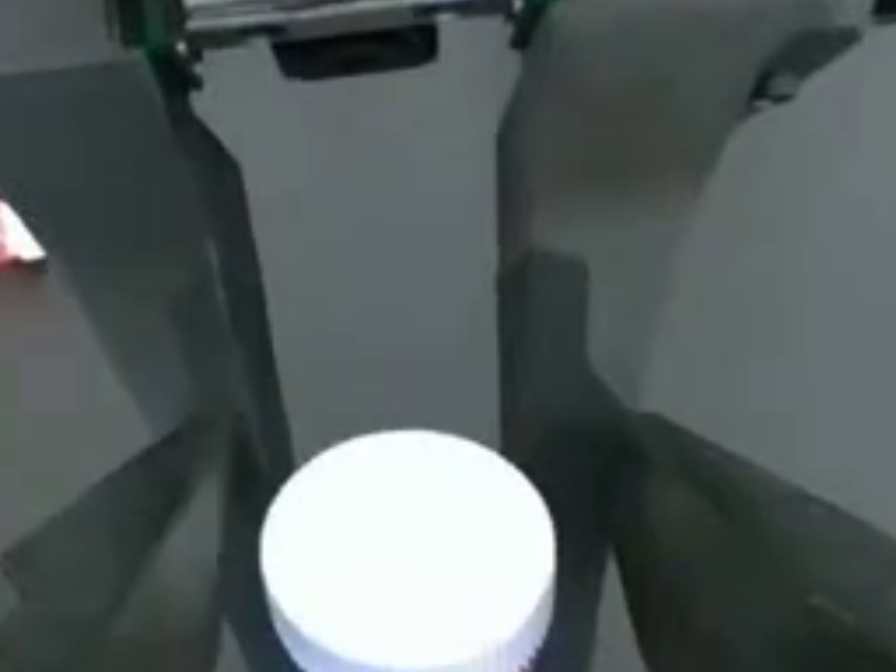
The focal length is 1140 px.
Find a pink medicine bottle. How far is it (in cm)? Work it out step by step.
Pixel: (407, 533)
Edges: (295, 659), (533, 659)
Apparent span = 533 - 295 = 238 px
Real span ≈ 2.1 cm
Depth = focal length * real span / apparent span = 1140 * 2.1 / 238 = 10.1 cm
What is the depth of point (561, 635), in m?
0.119
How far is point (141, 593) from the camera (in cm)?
7.1
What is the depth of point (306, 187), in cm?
39.5
